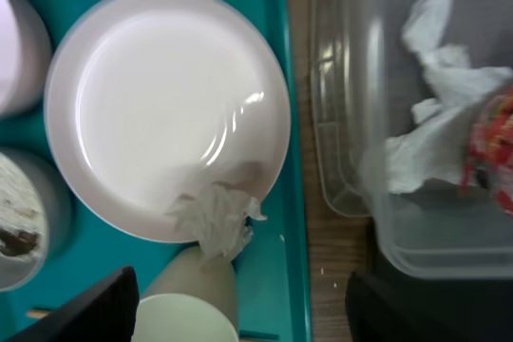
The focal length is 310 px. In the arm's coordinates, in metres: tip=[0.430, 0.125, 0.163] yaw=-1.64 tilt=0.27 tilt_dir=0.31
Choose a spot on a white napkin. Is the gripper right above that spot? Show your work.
White napkin: pixel (212, 214)
Spot straight below the gripper: (260, 183)
Error right in the picture: about -0.036 m
Error up in the picture: about -0.026 m
Picture right, in the arm's axes = (cos(yaw), sin(yaw)) = (cos(-1.64), sin(-1.64)) = (-0.069, -0.998)
Picture up, in the arm's axes = (-sin(yaw), cos(yaw)) = (0.998, -0.069)
Move = error right * picture right + error up * picture up = -0.036 * (-0.069, -0.998) + (-0.026) * (0.998, -0.069) = (-0.023, 0.038) m
Goal = tip + move = (0.430, 0.125) + (-0.023, 0.038) = (0.407, 0.163) m
Distance to move = sqrt((-0.023)^2 + 0.038^2) = 0.044 m
Lined up (within 0.02 m)? 0.044 >= 0.02, so no
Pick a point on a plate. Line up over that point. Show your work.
Plate: pixel (168, 123)
Spot straight below the gripper: (260, 183)
Error right in the picture: about -0.073 m
Error up in the picture: about 0.044 m
Picture right, in the arm's axes = (cos(yaw), sin(yaw)) = (cos(-1.64), sin(-1.64)) = (-0.069, -0.998)
Picture up, in the arm's axes = (-sin(yaw), cos(yaw)) = (0.998, -0.069)
Move = error right * picture right + error up * picture up = -0.073 * (-0.069, -0.998) + 0.044 * (0.998, -0.069) = (0.049, 0.070) m
Goal = tip + move = (0.430, 0.125) + (0.049, 0.070) = (0.479, 0.195) m
Distance to move = sqrt(0.049^2 + 0.070^2) = 0.085 m
Already lined up (within 0.02 m)? 0.085 >= 0.02, so no
